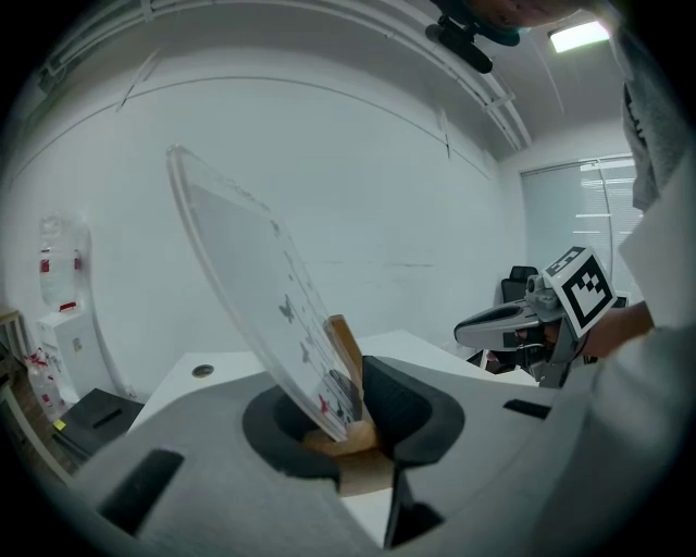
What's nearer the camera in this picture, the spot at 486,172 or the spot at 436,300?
the spot at 436,300
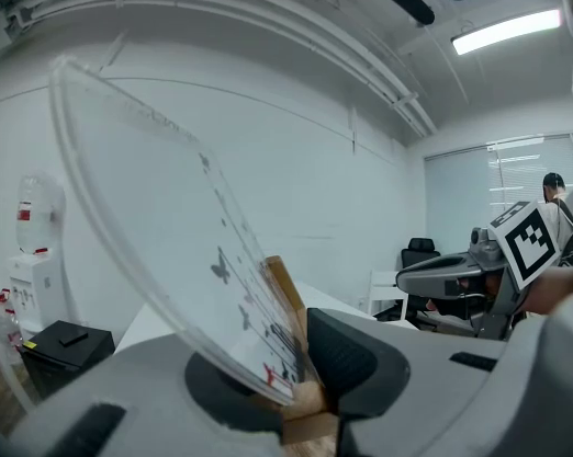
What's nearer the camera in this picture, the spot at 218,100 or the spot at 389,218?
the spot at 218,100
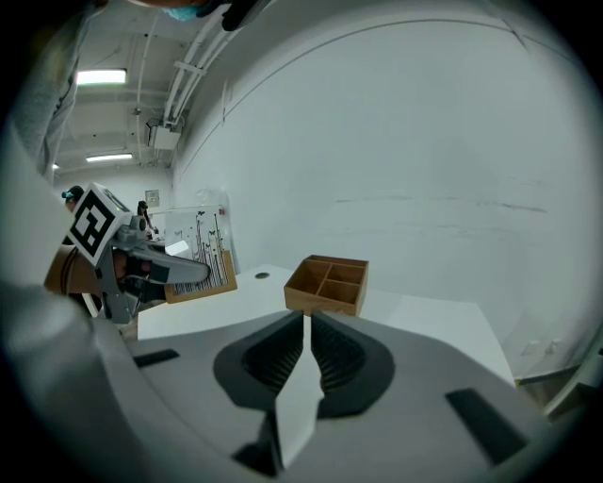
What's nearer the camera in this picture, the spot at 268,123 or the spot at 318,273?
the spot at 318,273
